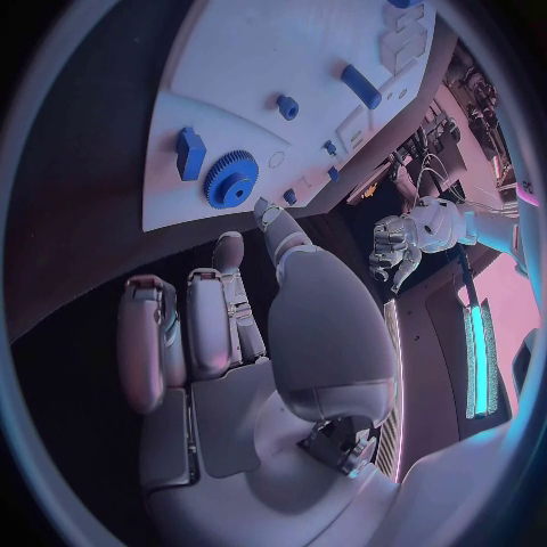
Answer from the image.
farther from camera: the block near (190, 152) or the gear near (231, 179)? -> gear
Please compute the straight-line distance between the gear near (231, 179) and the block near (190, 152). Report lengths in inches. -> 2.3
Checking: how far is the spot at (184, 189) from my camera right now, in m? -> 0.122
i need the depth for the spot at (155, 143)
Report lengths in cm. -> 7.1
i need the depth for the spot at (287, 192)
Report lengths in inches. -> 10.2
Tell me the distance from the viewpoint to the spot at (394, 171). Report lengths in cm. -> 107.1
